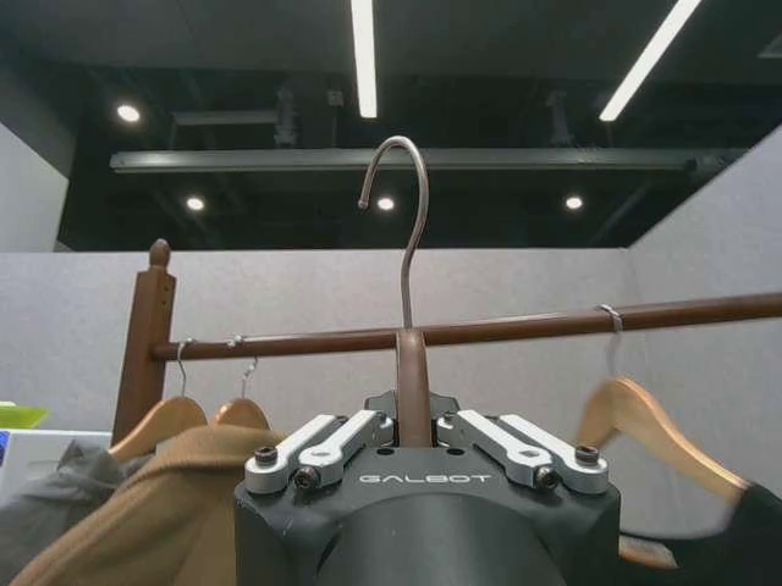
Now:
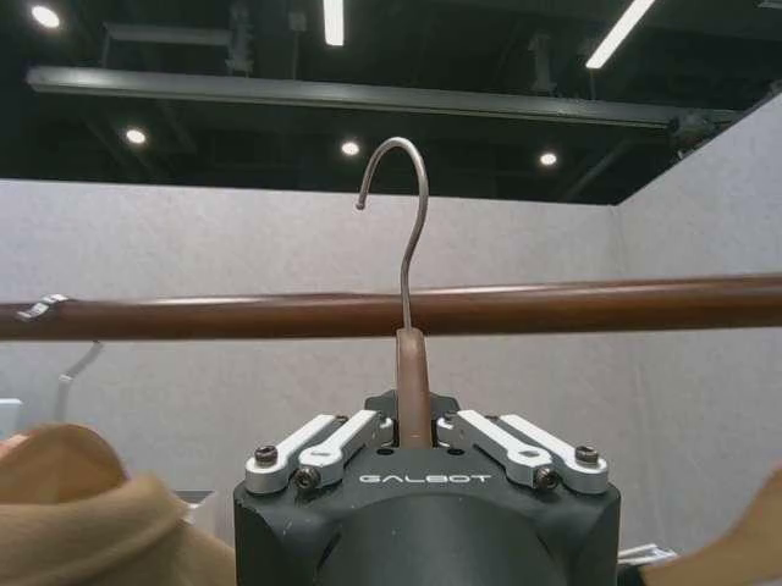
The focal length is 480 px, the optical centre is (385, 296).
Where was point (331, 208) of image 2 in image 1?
[371, 262]
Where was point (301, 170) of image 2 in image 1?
[342, 227]
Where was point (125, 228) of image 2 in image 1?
[199, 288]
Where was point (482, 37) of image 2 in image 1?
[501, 99]
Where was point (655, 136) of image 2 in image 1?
[674, 177]
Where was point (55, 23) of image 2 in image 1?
[135, 118]
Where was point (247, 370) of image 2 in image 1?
[303, 406]
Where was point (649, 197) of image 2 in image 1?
[653, 239]
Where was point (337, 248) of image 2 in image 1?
[378, 297]
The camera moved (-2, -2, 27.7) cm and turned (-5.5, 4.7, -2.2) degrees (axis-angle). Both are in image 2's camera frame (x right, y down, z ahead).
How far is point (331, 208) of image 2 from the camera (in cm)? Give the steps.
Same point in image 1: (371, 262)
Lens distortion: small
Corrected for the turn = (371, 262) rotated by (5.5, -4.7, 2.2) degrees = (333, 214)
Disparity in y = 214 - 208 = 6 px, too small to triangulate
Depth ~ 201.8 cm
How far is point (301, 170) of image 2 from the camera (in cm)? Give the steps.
Same point in image 1: (342, 227)
Lens distortion: small
Corrected for the turn = (342, 227) rotated by (5.5, -4.7, 2.2) degrees = (304, 176)
Disparity in y = 176 - 170 = 6 px, too small to triangulate
Depth ~ 372.7 cm
